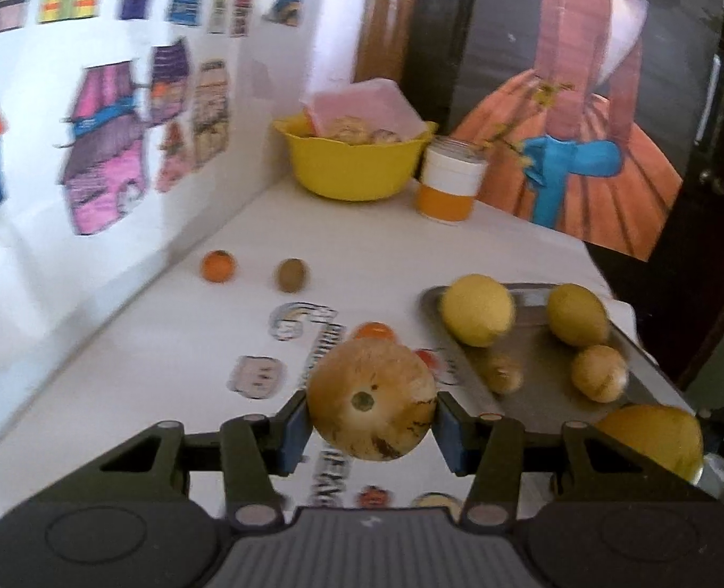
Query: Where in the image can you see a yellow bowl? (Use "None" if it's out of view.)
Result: x=352, y=165
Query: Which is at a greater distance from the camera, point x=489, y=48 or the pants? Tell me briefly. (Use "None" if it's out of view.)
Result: None
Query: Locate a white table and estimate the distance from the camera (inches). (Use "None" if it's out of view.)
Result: x=166, y=361, 9.5 inches
